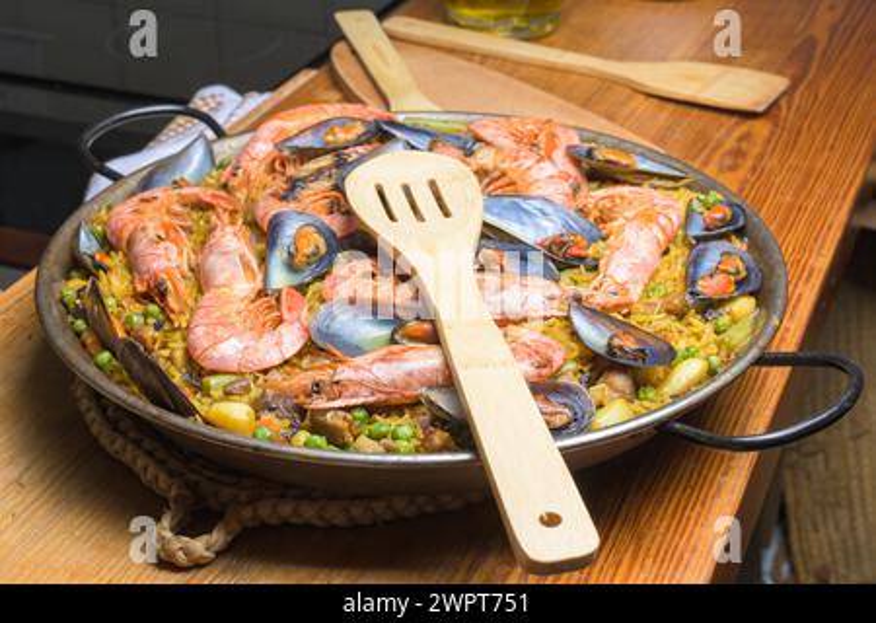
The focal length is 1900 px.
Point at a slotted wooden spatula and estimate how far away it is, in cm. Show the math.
Location: (477, 351)
Endpoints: (396, 156), (567, 569)
Size in pixels = sqrt((567 - 396)**2 + (569 - 156)**2) = 447 px
Real size ~ 22.0 cm
Distance from the camera = focal length * real size / size in pixels = 1900 * 22.0 / 447 = 93.5 cm
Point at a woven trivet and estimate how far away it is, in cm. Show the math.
Location: (232, 491)
Endpoints: (88, 429), (481, 499)
Size in pixels = sqrt((481 - 88)**2 + (499 - 429)**2) = 399 px
Real size ~ 20.4 cm
Distance from the camera = focal length * real size / size in pixels = 1900 * 20.4 / 399 = 97.1 cm
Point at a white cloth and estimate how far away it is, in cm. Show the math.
Location: (182, 131)
Endpoints: (86, 189), (269, 94)
Size in pixels = sqrt((269 - 86)**2 + (189 - 94)**2) = 206 px
Real size ~ 16.1 cm
Distance from the camera = focal length * real size / size in pixels = 1900 * 16.1 / 206 = 148.5 cm
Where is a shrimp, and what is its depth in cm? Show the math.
Location: (405, 374)
Endpoints: (269, 390), (561, 347)
Size in pixels = sqrt((561 - 269)**2 + (390 - 347)**2) = 295 px
Real size ~ 14.9 cm
Distance from the camera = focal length * real size / size in pixels = 1900 * 14.9 / 295 = 96.0 cm
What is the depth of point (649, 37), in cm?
158.8
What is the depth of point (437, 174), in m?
1.077
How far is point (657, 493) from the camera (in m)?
1.007
